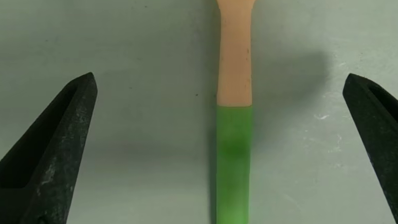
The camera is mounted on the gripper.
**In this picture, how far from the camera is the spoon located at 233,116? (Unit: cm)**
13.7

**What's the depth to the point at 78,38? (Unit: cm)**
14.1

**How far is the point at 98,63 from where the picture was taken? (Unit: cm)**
14.4

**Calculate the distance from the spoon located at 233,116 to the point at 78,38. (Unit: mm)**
75

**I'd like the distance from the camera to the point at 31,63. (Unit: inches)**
5.7

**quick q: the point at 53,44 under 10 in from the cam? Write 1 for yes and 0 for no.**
1

